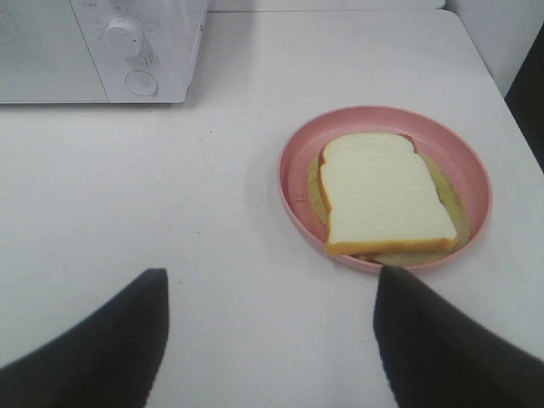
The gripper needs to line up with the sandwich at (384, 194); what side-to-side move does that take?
right 10.5 cm
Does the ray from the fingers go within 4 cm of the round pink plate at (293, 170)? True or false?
false
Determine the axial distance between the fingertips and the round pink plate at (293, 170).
32.6 cm
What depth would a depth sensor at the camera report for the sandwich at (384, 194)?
37.9 cm
